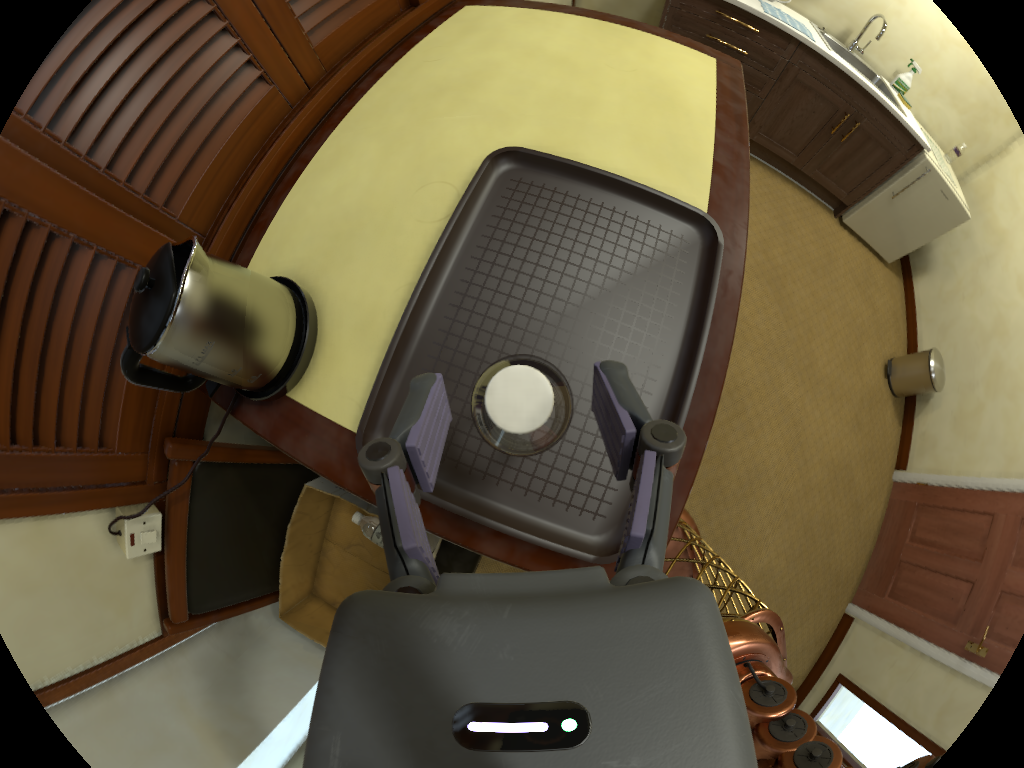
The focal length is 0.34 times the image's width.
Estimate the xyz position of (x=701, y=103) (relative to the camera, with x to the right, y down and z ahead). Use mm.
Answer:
(347, -514, 411)

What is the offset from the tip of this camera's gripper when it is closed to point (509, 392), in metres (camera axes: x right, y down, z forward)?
(-0.004, -0.005, 0.017)

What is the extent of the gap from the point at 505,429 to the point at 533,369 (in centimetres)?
3.0

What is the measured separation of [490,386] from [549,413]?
29 mm

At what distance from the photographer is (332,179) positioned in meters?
0.42

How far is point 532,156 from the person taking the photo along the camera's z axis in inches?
15.22

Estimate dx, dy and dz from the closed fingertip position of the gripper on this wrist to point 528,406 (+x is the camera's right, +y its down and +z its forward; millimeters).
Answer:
(4, 1, 16)

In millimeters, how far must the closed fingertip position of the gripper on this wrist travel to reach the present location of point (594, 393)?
32

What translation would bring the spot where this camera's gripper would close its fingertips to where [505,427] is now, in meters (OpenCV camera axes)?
(-0.006, 0.010, 0.015)

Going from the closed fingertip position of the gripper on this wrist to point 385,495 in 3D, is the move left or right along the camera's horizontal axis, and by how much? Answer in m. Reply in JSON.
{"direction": "left", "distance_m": 0.038}

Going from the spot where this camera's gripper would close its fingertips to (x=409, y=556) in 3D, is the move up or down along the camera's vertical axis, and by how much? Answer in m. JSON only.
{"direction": "down", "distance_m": 0.033}

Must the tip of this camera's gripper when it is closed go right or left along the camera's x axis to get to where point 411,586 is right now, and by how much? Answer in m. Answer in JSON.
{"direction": "left", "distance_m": 0.025}

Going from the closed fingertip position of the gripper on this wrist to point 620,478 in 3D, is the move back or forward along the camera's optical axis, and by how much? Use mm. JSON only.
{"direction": "back", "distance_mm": 24}

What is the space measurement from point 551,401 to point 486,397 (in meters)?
0.03

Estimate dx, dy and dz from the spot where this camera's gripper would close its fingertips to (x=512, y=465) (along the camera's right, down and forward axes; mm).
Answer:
(-3, 78, 222)

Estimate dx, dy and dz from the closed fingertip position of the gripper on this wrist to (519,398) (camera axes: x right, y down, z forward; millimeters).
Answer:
(0, -3, 16)

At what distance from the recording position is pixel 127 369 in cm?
19.9

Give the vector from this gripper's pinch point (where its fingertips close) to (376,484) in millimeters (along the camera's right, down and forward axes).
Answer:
(-46, 22, -37)

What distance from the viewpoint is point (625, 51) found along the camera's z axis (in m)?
0.43

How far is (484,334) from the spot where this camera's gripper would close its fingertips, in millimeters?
250
